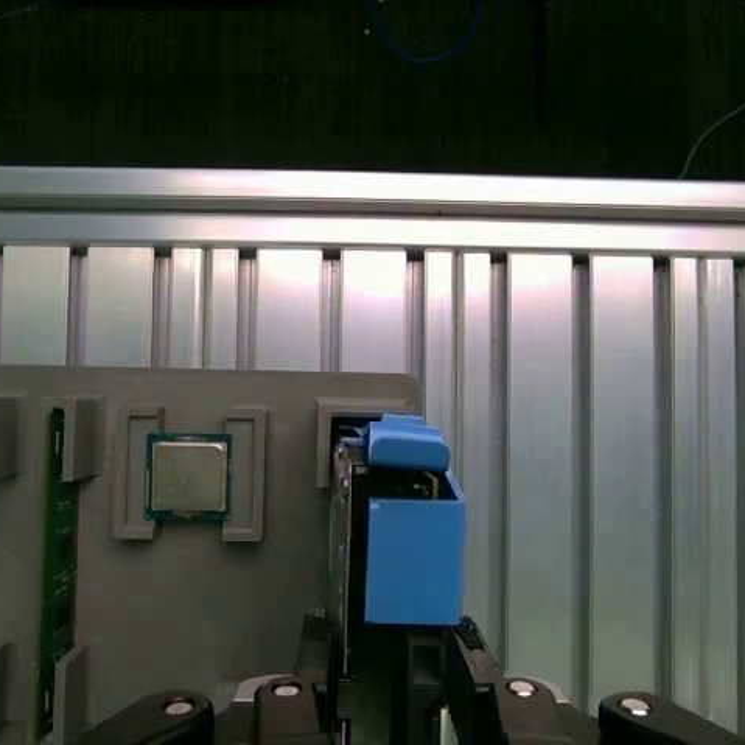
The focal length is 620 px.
For my lab report, what is the width of the processor chip?
(A) 3.5 centimetres
(B) 1.2 centimetres
(C) 2.4 centimetres
(D) 1.7 centimetres
A
What's the depth to the processor chip?
(A) 98.2 centimetres
(B) 26.3 centimetres
(C) 50.8 centimetres
(D) 189.6 centimetres
B
